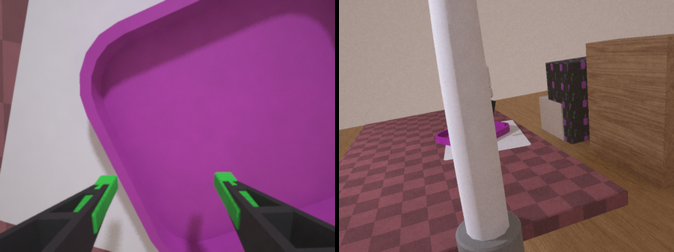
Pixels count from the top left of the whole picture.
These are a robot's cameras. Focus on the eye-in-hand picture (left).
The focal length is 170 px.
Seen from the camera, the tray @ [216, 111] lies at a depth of 12.2 centimetres.
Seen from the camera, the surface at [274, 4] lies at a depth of 10.8 centimetres.
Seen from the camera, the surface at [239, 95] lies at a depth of 12.0 centimetres.
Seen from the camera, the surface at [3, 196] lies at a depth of 13.8 centimetres.
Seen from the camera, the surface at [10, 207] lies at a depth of 14.0 centimetres.
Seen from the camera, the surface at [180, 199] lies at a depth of 13.7 centimetres.
